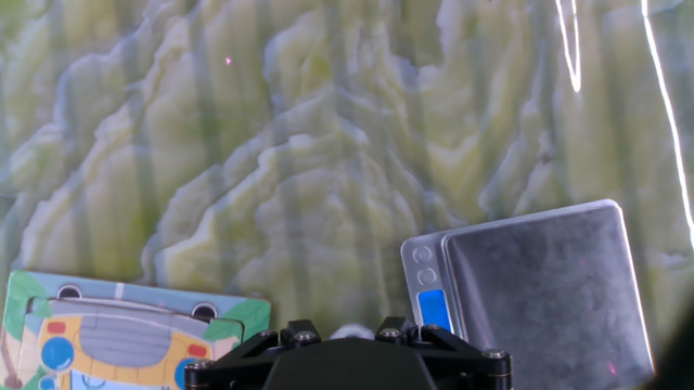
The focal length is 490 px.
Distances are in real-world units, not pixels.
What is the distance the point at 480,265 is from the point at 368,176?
0.265 ft

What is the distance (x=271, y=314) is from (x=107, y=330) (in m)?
0.090

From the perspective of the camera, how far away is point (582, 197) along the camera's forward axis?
28.6cm

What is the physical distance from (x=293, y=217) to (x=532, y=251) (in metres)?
0.135

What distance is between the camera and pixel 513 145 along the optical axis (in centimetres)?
28.6

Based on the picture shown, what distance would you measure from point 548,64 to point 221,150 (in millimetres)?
196

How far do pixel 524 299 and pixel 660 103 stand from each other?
143mm

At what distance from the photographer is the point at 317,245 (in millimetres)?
282

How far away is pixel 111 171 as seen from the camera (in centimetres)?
28.1

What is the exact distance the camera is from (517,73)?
0.940 ft

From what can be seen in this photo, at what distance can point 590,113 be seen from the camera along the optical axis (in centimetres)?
28.7

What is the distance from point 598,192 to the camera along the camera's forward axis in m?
0.286

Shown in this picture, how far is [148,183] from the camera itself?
0.281 m

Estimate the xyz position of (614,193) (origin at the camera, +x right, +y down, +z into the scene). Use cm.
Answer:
(15.3, -0.5, 28.6)

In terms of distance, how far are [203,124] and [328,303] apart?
126mm

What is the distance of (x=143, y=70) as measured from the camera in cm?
28.2

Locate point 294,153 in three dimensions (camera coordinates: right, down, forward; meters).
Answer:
(-0.033, -0.028, 0.283)

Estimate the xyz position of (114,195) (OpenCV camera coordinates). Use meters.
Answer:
(-0.135, -0.004, 0.280)
